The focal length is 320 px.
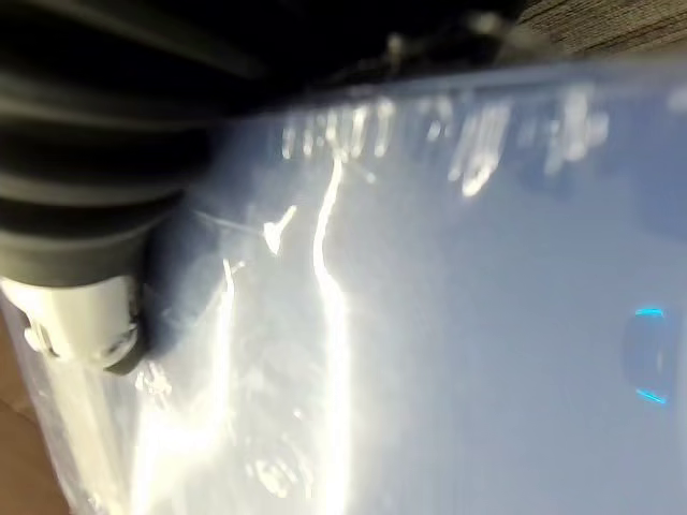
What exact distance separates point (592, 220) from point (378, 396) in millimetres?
67

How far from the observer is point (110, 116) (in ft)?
0.231

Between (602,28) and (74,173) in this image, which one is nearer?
(74,173)

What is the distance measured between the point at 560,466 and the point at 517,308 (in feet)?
0.149

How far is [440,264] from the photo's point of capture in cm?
7.3

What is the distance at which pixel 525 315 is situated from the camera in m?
0.066

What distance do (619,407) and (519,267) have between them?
0.035 m

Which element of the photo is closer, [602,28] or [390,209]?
[390,209]

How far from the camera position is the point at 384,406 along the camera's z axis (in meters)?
0.095

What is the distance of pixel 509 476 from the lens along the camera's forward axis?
87 mm

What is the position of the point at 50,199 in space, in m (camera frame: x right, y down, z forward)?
(-0.071, -0.018, 0.081)

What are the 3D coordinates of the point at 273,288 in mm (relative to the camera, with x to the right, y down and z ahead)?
(-20, 6, 109)

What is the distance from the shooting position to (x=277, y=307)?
11.1 centimetres

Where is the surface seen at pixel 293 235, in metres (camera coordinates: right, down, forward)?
(-0.012, -0.010, 0.096)

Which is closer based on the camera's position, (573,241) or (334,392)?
(573,241)

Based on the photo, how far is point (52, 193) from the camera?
0.261 feet

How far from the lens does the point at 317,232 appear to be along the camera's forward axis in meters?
0.088

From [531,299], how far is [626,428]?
3.4 centimetres

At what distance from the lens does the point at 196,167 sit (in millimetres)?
94

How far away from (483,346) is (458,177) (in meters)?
0.039

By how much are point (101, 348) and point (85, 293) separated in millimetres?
25

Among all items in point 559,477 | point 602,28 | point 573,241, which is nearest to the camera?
point 573,241

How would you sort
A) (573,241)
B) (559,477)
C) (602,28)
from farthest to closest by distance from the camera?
(602,28) → (559,477) → (573,241)
